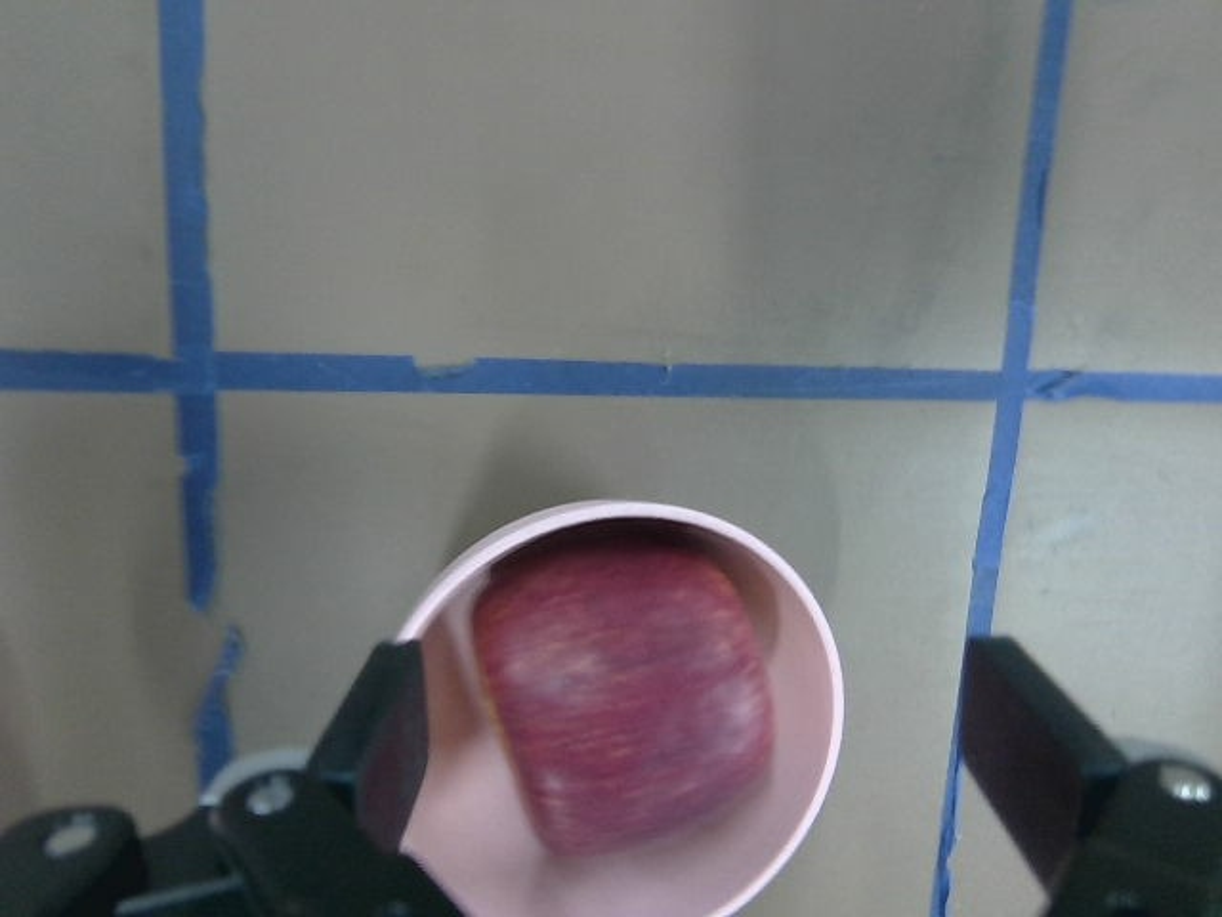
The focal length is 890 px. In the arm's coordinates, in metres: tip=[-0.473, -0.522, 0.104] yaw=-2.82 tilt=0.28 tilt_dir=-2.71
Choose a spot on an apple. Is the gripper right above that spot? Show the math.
Apple: at (617, 650)
Where the gripper would land: (616, 581)
Error right in the picture ≈ -0.002 m
Error up in the picture ≈ -0.013 m
Picture right, in the arm's axes = (cos(yaw), sin(yaw)) = (cos(-2.82), sin(-2.82)) = (-0.949, -0.316)
Picture up, in the arm's axes = (-sin(yaw), cos(yaw)) = (0.316, -0.949)
Move = error right × picture right + error up × picture up = -0.002 × (-0.949, -0.316) + (-0.013) × (0.316, -0.949) = (-0.002, 0.013) m
Target = tip + move = (-0.473, -0.522) + (-0.002, 0.013) = (-0.475, -0.509) m
Distance to move = √((-0.002)² + 0.013²) = 0.013 m
Lined up (within 0.02 m)? 0.013 < 0.02, so yes
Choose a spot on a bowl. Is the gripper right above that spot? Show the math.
Bowl: at (472, 839)
Where the gripper would land: (616, 581)
Error right in the picture ≈ -0.034 m
Error up in the picture ≈ -0.089 m
Picture right, in the arm's axes = (cos(yaw), sin(yaw)) = (cos(-2.82), sin(-2.82)) = (-0.949, -0.316)
Picture up, in the arm's axes = (-sin(yaw), cos(yaw)) = (0.316, -0.949)
Move = error right × picture right + error up × picture up = -0.034 × (-0.949, -0.316) + (-0.089) × (0.316, -0.949) = (0.004, 0.095) m
Target = tip + move = (-0.473, -0.522) + (0.004, 0.095) = (-0.469, -0.427) m
Distance to move = √(0.004² + 0.095²) = 0.095 m
Lined up (within 0.02 m)? 0.095 ≥ 0.02, so no
